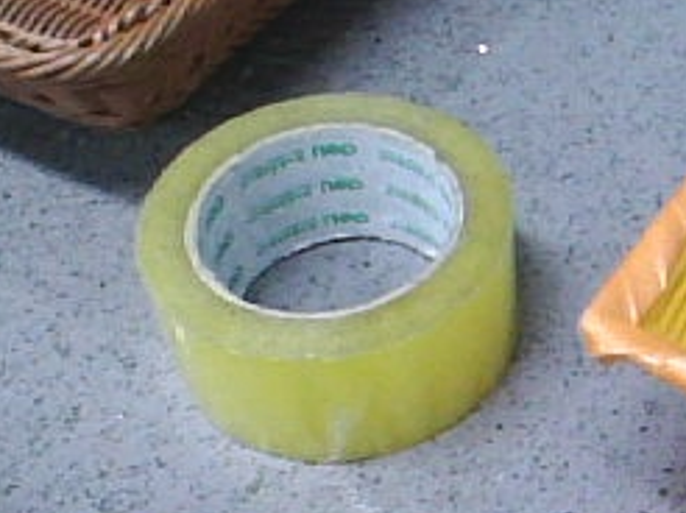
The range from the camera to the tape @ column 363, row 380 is 37.7 centimeters.
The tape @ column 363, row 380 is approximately 10.3 centimeters in width.
